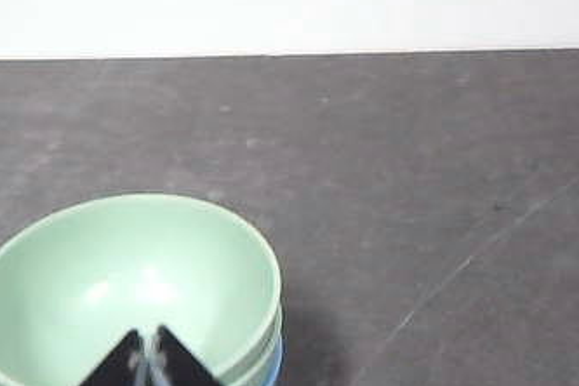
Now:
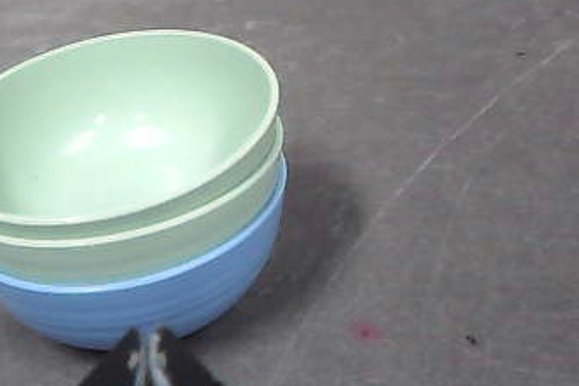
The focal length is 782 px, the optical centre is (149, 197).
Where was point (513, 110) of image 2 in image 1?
[488, 271]
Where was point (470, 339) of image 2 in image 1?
out of view
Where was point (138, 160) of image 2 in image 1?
[145, 304]
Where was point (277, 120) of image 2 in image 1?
[277, 309]
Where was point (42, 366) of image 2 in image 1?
out of view
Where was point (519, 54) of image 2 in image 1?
[496, 209]
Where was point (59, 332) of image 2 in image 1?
out of view
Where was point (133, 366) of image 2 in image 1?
on the gripper
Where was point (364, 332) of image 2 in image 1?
out of view
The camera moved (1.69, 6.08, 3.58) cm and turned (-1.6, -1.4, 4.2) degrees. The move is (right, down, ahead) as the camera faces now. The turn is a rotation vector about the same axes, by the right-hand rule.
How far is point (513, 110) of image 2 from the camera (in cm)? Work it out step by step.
Same point in image 1: (488, 271)
Lens distortion: small
With the camera's turn undone = (488, 271) rotated by (1.6, 1.4, -4.2) degrees = (514, 224)
Shift in y = 224 − 110 = 114 px
Pixels from centre = 224 − 197 = 27 px
Depth = (focal length × move down − pixels from centre × move ahead) / shift = (782 × 6.08 − 27 × 3.58) / 114 = (4754.56 − 96.66) / 114 = 4657.9 / 114 = 40.9 cm
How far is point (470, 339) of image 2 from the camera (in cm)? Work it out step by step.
Same point in image 1: out of view, so can't triangulate
Depth by eye ≈ 28.9 cm
